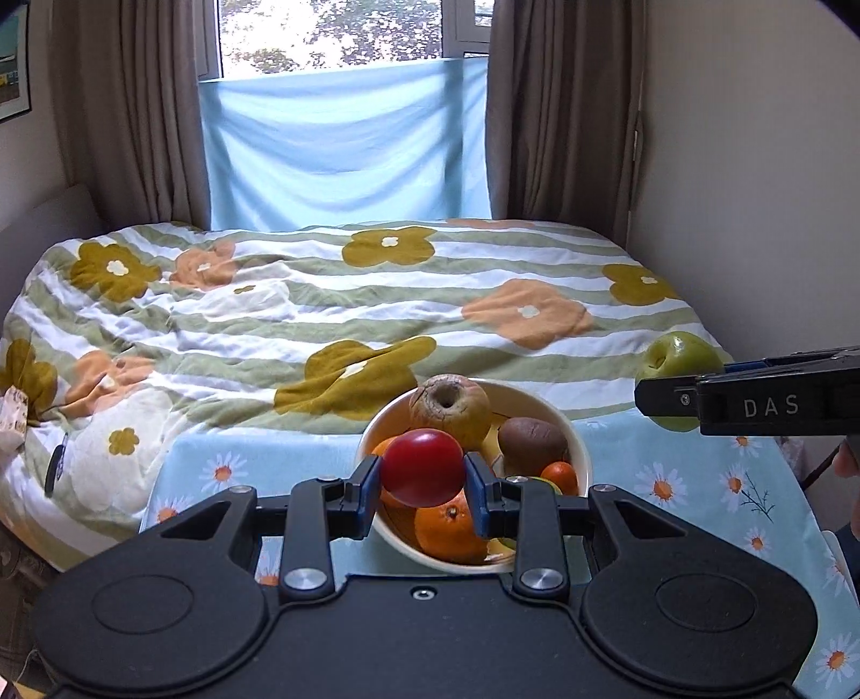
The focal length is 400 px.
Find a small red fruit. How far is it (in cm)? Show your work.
Pixel: (422, 469)
Opposite edges: (421, 428), (424, 507)
Apparent span = sqrt((424 - 421)^2 + (507 - 428)^2) = 79 px
Physical span ≈ 2.8 cm
Depth = focal length * physical span / apparent span = 400 * 2.8 / 79 = 14.2 cm
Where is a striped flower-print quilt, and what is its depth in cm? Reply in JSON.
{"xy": [141, 336], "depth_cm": 83.6}
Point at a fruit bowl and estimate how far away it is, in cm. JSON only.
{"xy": [509, 401], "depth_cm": 38.5}
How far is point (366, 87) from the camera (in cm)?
117.6
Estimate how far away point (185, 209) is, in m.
1.285
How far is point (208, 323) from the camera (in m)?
0.866
